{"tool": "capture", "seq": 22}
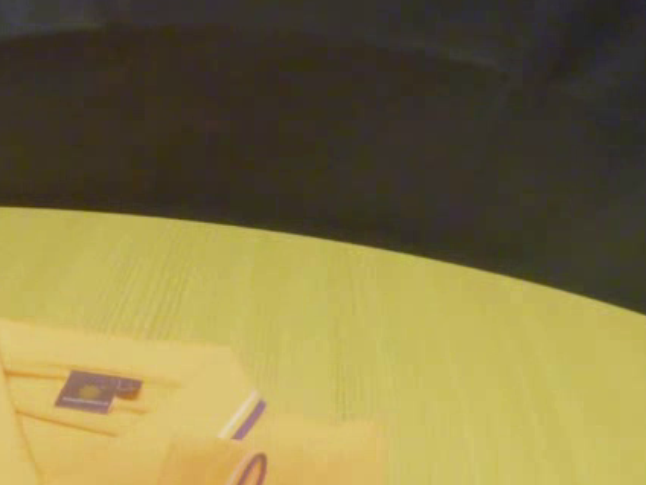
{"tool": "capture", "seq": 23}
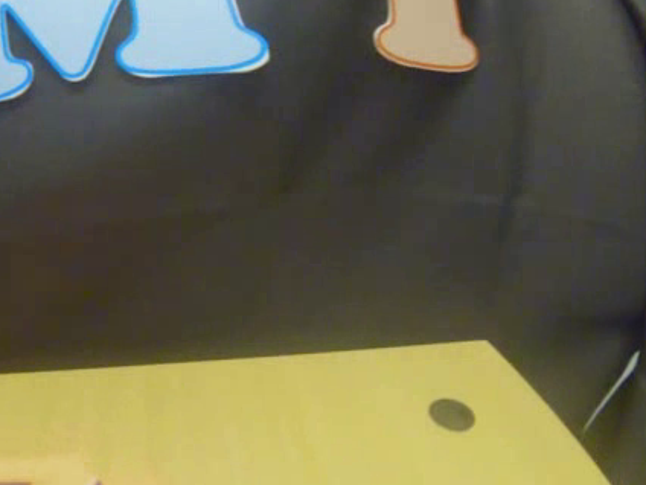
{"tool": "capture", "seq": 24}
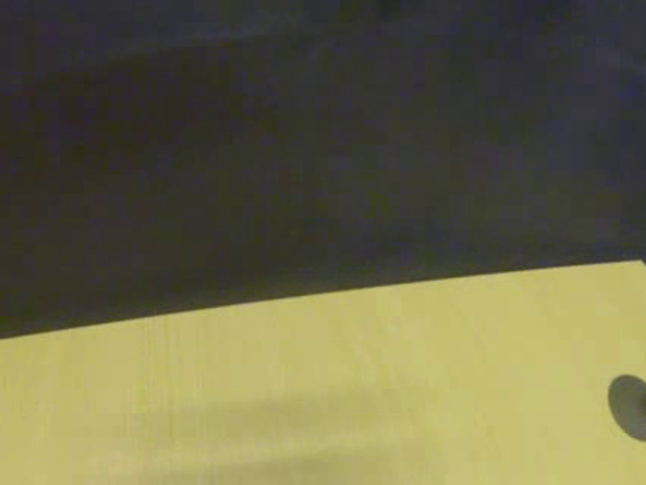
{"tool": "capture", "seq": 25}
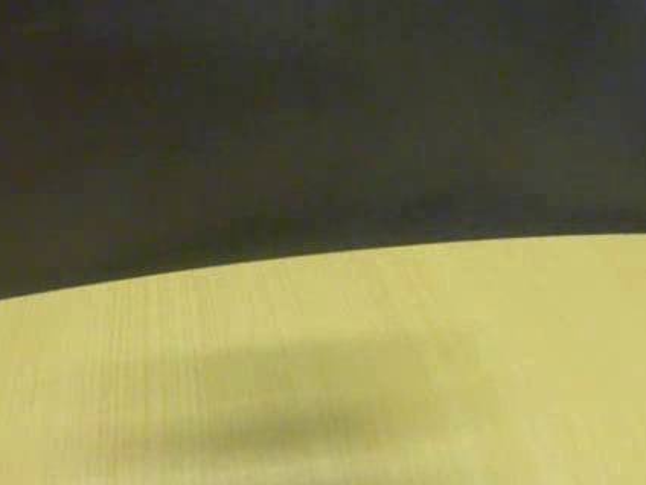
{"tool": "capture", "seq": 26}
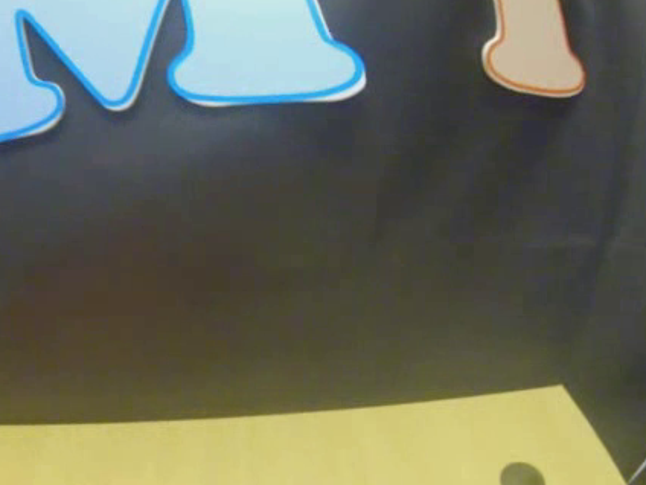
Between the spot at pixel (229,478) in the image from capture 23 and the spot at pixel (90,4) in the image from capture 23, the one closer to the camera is the spot at pixel (229,478) in the image from capture 23.
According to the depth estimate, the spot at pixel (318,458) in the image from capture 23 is 16.7 inches from the camera.
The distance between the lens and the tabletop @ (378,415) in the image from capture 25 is 7.6 inches.
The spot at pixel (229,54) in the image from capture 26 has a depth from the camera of 13.9 inches.
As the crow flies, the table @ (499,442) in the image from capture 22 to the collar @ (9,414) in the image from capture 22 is 10.9 inches.
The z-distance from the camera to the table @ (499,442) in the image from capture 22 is 10.4 inches.
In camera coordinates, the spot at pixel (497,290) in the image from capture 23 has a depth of 26.3 inches.
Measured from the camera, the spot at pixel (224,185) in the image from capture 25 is 9.4 inches away.
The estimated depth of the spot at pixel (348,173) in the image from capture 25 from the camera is 10.0 inches.
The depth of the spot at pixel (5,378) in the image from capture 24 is 10.6 inches.
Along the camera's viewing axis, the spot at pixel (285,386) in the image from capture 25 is 7.9 inches out.
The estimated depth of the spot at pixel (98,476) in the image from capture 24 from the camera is 8.6 inches.
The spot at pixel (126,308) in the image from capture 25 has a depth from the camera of 9.3 inches.
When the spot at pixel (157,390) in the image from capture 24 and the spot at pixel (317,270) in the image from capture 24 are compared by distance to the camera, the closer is the spot at pixel (157,390) in the image from capture 24.
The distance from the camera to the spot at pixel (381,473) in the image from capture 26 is 16.2 inches.
